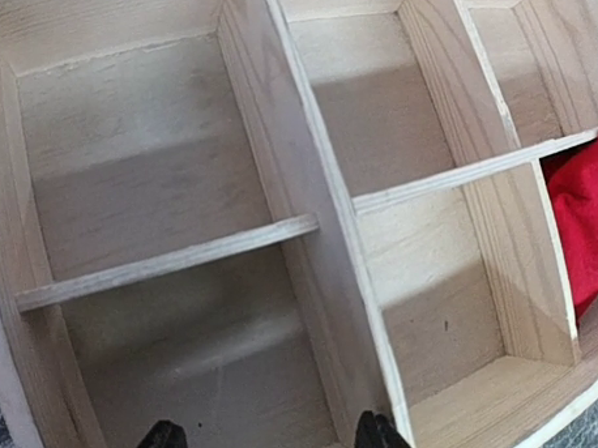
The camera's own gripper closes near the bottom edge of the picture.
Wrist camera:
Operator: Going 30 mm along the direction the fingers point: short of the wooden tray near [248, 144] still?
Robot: Yes.
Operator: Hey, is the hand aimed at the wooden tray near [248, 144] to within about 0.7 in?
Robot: No.
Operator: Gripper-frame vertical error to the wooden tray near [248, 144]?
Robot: 43 mm up.
